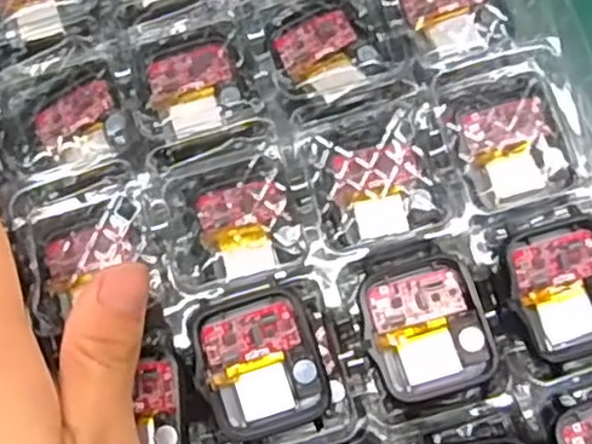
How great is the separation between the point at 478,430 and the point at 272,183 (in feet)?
0.344

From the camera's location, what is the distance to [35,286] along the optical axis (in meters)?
0.266

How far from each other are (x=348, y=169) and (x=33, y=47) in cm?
12.7

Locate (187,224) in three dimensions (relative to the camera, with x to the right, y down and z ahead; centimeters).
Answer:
(-3.8, 0.1, 27.2)

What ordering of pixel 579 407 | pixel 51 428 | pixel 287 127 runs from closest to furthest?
pixel 51 428 → pixel 579 407 → pixel 287 127

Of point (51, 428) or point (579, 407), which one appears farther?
point (579, 407)

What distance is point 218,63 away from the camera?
0.286 m

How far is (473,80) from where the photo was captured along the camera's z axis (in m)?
0.278

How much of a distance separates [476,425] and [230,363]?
80mm

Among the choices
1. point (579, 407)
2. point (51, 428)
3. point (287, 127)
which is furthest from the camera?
point (287, 127)

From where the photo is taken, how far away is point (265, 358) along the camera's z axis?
9.69 inches

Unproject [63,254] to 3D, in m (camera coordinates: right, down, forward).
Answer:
(-0.083, 0.012, 0.276)

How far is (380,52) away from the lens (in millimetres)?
287

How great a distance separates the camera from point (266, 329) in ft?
0.807

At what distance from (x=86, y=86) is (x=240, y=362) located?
0.115 metres

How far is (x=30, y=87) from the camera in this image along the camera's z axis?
0.286 metres

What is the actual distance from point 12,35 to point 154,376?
14.0 cm

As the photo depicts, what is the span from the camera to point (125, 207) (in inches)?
10.54

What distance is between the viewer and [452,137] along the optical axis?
0.273 meters

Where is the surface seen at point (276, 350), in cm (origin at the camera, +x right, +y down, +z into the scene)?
(-0.6, 4.0, 24.6)

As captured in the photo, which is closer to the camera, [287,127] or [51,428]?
[51,428]

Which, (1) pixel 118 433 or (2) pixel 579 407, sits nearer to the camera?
(1) pixel 118 433

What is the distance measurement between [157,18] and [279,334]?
0.418 feet
